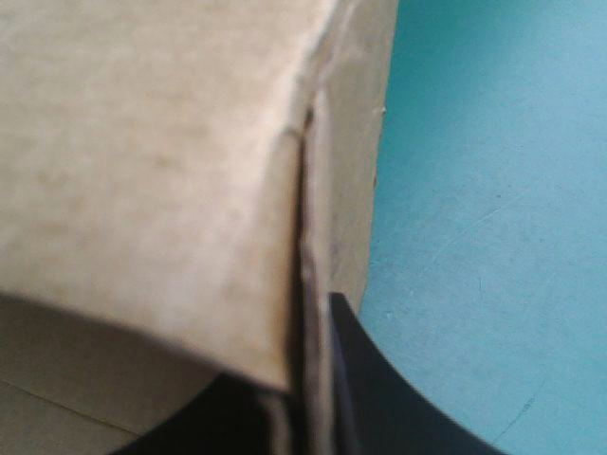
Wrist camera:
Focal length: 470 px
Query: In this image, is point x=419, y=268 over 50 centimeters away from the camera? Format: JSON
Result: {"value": false}
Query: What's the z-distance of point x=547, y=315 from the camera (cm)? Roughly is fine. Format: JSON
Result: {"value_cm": 22}
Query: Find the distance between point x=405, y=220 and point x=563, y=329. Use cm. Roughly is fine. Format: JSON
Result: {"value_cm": 9}
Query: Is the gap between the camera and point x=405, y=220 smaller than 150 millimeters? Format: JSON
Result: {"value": false}
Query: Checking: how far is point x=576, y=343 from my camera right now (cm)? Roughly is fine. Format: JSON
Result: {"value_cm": 22}
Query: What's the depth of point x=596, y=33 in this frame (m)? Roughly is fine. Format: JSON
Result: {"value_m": 0.32}
